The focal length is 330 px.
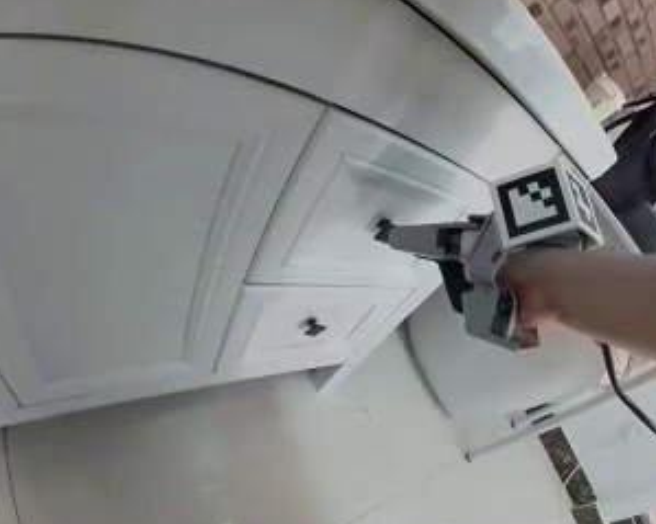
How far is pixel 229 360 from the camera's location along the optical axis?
525 millimetres

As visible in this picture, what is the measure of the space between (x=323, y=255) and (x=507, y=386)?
0.695 m

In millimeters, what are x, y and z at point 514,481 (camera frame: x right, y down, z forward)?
(632, 765, 861)

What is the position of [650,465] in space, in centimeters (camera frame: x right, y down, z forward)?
(119.9, 71.5, 68.6)

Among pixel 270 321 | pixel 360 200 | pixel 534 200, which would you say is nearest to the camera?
pixel 534 200

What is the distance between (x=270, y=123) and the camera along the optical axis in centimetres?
28.7

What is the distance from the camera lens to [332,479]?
641 mm

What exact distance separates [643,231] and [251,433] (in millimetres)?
1091

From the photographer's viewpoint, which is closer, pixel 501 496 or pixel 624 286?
pixel 624 286

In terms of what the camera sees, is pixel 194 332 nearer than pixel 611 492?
Yes

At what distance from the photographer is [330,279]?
0.475 meters

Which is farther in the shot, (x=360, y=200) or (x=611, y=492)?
(x=611, y=492)

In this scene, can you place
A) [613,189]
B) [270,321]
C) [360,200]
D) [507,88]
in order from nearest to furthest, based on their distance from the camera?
[507,88]
[360,200]
[270,321]
[613,189]

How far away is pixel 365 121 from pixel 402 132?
0.138 feet

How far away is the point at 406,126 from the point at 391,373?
78.7 cm

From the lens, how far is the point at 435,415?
35.96 inches

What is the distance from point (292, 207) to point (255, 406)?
1.651ft

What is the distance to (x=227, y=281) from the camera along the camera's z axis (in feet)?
1.318

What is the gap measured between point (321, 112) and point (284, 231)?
0.132m

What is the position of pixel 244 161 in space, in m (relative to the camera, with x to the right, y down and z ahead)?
(-0.072, -0.086, 0.304)

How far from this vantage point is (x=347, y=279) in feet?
1.604

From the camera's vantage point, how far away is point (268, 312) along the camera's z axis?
476 millimetres

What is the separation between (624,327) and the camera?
0.181 m
